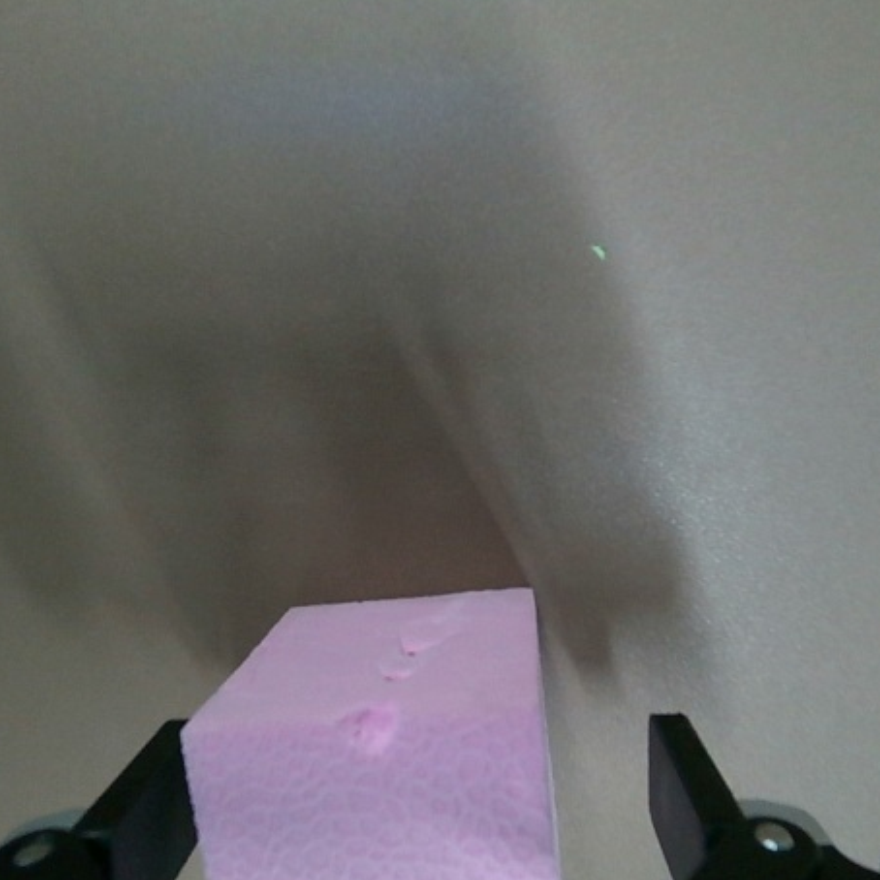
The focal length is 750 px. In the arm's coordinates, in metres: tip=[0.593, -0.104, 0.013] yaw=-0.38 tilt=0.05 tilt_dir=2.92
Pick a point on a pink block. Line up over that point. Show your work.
Pink block: at (373, 760)
Going straight down, the gripper lands at: (430, 727)
Offset right in the image ≈ -0.004 m
Offset up in the image ≈ 0.017 m, after correcting for the viewing angle (in raw pixels, the point is below the landing spot)
Image right, in the arm's axes = (cos(yaw), sin(yaw)) = (cos(-0.38), sin(-0.38)) = (0.929, -0.371)
Image up, in the arm's axes = (-sin(yaw), cos(yaw)) = (0.371, 0.929)
Move = offset right × image right + offset up × image up = -0.004 × (0.929, -0.371) + 0.017 × (0.371, 0.929) = (0.003, 0.017) m
Goal = tip + move = (0.593, -0.104) + (0.003, 0.017) = (0.596, -0.087) m
Distance to move = √(0.003² + 0.017²) = 0.017 m
Already lined up (within 0.02 m)? 0.017 < 0.02, so yes
